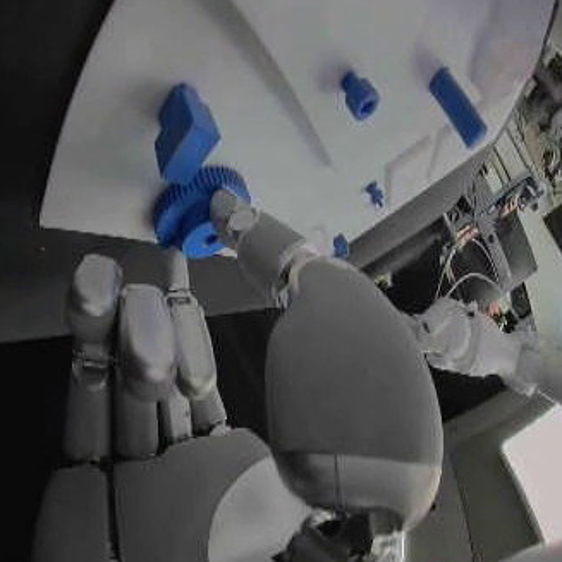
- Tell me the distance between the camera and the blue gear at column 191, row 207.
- about 11.8 centimeters
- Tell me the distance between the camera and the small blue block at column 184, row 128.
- about 6.3 centimeters
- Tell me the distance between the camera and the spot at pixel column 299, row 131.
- about 12.4 centimeters
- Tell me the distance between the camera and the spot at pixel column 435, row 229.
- about 128.1 centimeters
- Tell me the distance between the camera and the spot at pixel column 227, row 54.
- about 7.0 centimeters
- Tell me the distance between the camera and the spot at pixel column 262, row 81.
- about 8.7 centimeters
